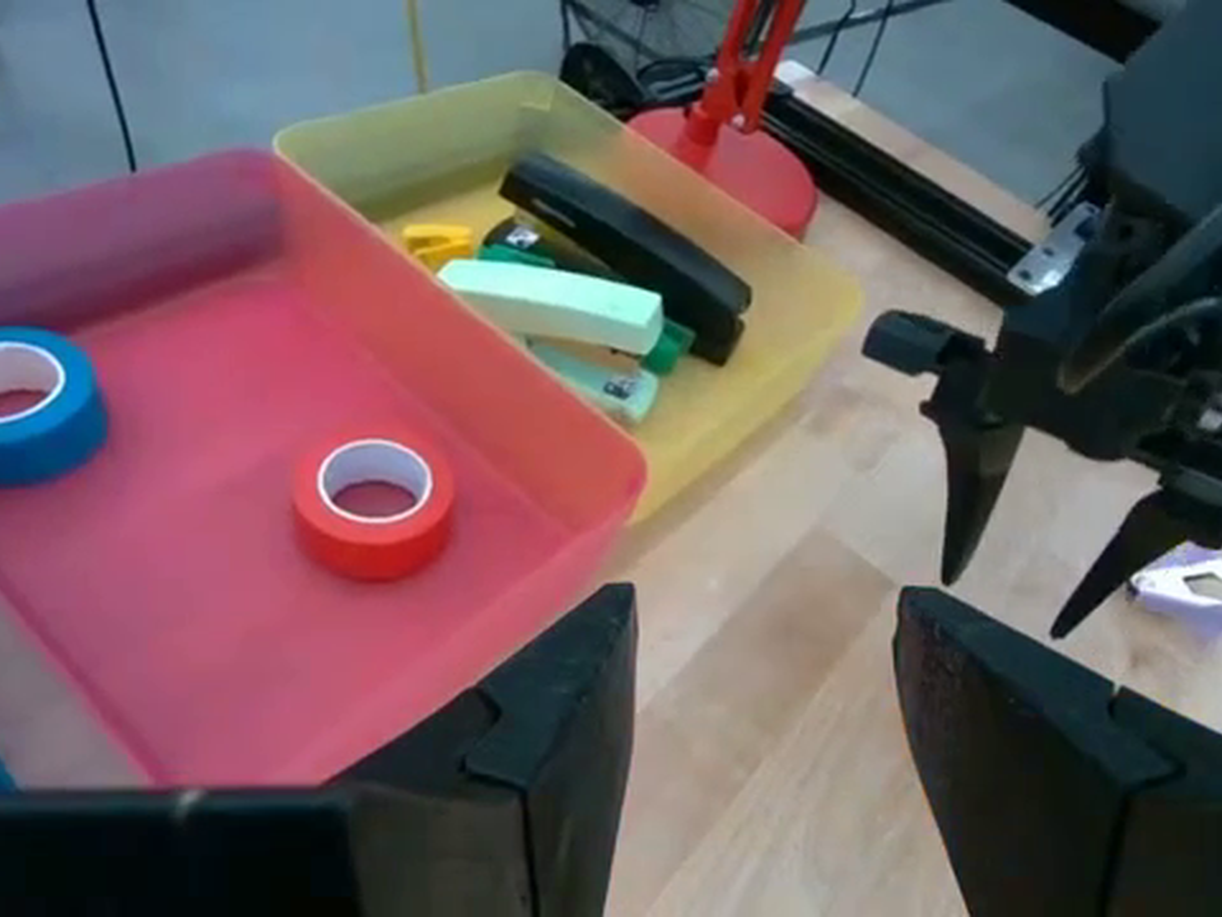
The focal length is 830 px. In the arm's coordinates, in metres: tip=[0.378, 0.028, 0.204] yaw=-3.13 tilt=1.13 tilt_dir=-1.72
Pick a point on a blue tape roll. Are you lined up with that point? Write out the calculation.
Blue tape roll: pixel (1, 403)
Spot straight below the gripper: below the picture
Error right in the picture ≈ -0.229 m
Error up in the picture ≈ 0.180 m
Picture right, in the arm's axes = (cos(yaw), sin(yaw)) = (cos(-3.13), sin(-3.13)) = (-1.000, -0.012)
Picture up, in the arm's axes = (-sin(yaw), cos(yaw)) = (0.012, -1.000)
Move = error right × picture right + error up × picture up = -0.229 × (-1.000, -0.012) + 0.180 × (0.012, -1.000) = (0.231, -0.177) m
Goal = tip + move = (0.378, 0.028) + (0.231, -0.177) = (0.609, -0.149) m
Length of the move = √(0.231² + (-0.177)²) = 0.291 m
Lined up (within 0.02 m)? 0.291 ≥ 0.02, so no
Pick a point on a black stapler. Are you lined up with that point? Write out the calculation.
Black stapler: pixel (627, 227)
Spot straight below the gripper: below the picture
Error right in the picture ≈ 0.004 m
Error up in the picture ≈ 0.333 m
Picture right, in the arm's axes = (cos(yaw), sin(yaw)) = (cos(-3.13), sin(-3.13)) = (-1.000, -0.012)
Picture up, in the arm's axes = (-sin(yaw), cos(yaw)) = (0.012, -1.000)
Move = error right × picture right + error up × picture up = 0.004 × (-1.000, -0.012) + 0.333 × (0.012, -1.000) = (0.000, -0.333) m
Goal = tip + move = (0.378, 0.028) + (0.000, -0.333) = (0.378, -0.305) m
Length of the move = √(0.000² + (-0.333)²) = 0.333 m
Lined up (within 0.02 m)? 0.333 ≥ 0.02, so no
